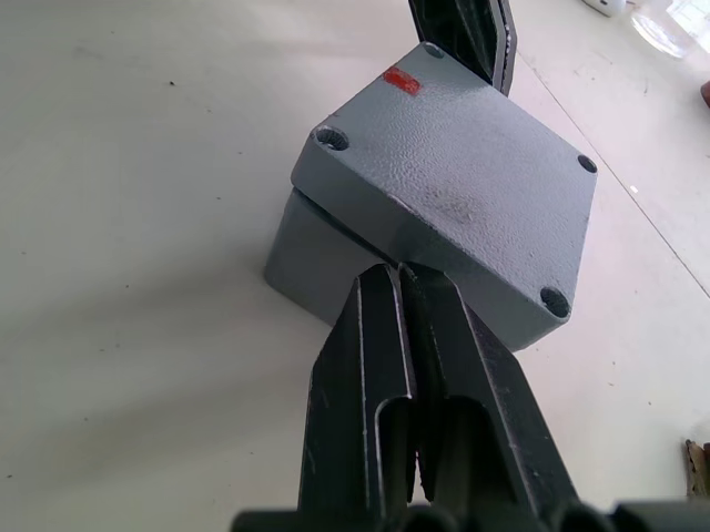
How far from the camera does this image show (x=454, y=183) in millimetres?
107

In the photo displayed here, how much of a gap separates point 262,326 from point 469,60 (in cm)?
11.2

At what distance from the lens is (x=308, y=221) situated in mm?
108

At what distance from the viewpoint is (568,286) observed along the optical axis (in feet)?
0.336

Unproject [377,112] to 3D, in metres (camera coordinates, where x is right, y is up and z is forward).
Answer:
(0.006, 0.039, 0.112)

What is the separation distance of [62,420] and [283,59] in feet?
0.558

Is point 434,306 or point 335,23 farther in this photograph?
point 335,23

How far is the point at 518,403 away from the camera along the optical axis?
0.064 meters

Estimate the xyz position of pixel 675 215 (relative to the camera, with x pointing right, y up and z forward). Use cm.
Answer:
(19.9, 3.2, 26.9)

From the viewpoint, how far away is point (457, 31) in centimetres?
14.5

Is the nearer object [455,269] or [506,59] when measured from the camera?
[455,269]

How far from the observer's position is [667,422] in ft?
0.582

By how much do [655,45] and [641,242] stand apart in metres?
0.317

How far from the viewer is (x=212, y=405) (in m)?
0.118

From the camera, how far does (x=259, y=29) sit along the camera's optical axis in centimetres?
20.8

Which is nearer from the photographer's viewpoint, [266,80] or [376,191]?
[376,191]

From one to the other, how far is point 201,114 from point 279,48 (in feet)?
0.206

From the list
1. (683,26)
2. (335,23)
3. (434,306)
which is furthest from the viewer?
(683,26)

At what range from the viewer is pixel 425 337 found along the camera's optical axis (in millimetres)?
75

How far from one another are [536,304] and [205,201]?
0.109m

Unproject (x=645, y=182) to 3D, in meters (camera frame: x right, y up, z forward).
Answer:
(0.185, 0.054, 0.277)

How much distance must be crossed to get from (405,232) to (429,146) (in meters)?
0.027

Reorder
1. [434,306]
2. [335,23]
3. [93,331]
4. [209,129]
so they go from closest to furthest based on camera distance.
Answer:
1. [434,306]
2. [93,331]
3. [209,129]
4. [335,23]
